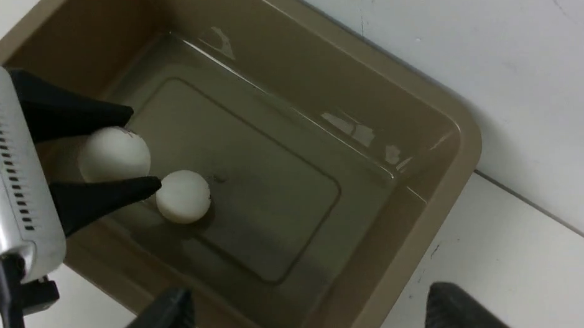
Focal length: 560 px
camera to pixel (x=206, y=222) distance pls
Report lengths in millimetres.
roughly 442 mm
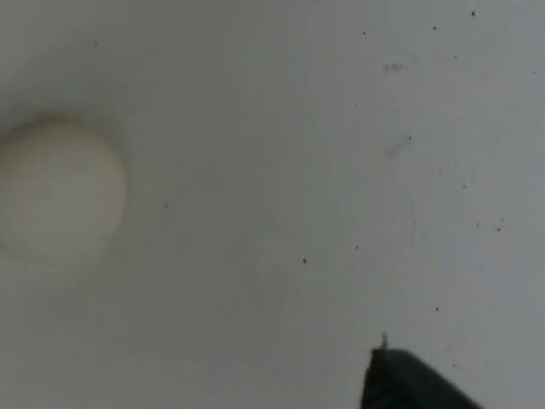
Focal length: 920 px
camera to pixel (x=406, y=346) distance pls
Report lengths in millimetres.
roughly 292 mm
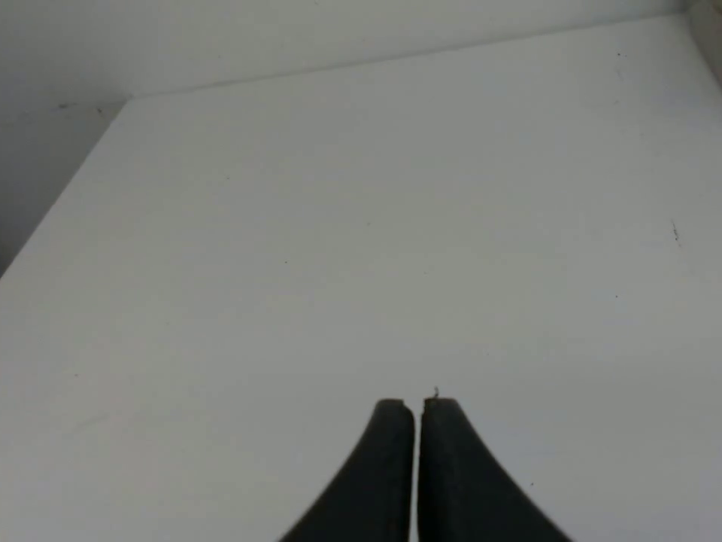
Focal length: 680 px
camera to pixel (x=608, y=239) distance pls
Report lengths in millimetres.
roughly 338 mm
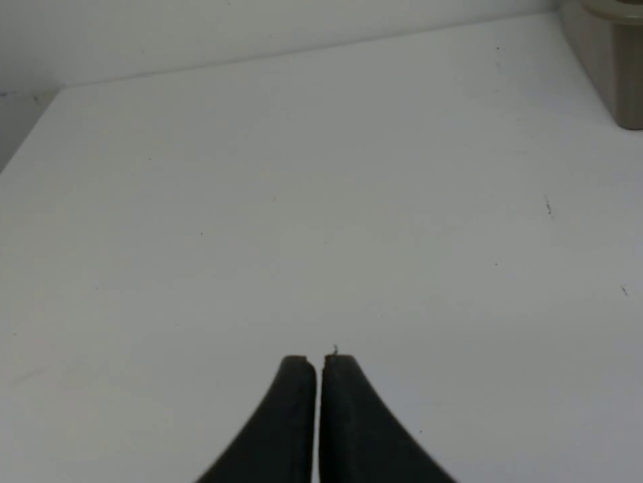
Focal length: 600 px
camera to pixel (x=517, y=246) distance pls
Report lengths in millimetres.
roughly 324 mm
